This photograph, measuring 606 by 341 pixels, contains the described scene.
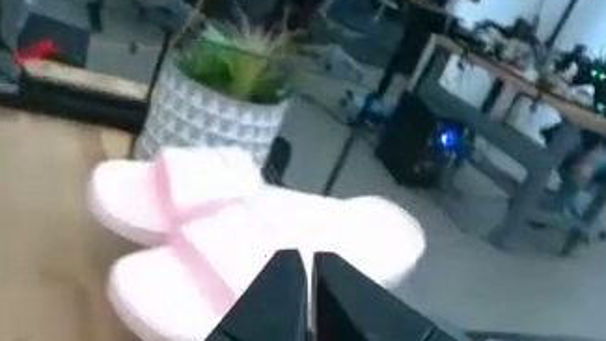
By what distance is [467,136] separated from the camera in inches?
150.80

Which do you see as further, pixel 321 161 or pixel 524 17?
pixel 524 17

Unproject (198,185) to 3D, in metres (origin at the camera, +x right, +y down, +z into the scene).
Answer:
(-0.077, 0.011, 0.440)

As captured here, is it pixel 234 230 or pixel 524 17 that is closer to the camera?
pixel 234 230

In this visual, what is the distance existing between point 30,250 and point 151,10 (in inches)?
199.30

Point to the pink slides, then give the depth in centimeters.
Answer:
[228, 243], 38.0 centimeters

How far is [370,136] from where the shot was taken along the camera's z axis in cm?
447.1

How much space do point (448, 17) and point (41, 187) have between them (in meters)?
4.040

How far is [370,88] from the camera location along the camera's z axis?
5531 millimetres

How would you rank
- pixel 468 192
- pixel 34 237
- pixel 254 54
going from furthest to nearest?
pixel 468 192 → pixel 254 54 → pixel 34 237

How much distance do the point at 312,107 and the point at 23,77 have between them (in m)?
4.059

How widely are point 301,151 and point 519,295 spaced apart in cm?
145.4

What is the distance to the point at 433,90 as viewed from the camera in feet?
12.974

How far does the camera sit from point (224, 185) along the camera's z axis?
1.463 ft

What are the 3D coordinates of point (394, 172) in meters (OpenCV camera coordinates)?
(0.567, 0.011, 3.891)

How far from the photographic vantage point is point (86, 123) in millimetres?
693

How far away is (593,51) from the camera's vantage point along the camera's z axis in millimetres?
4107

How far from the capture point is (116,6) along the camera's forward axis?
4889 mm
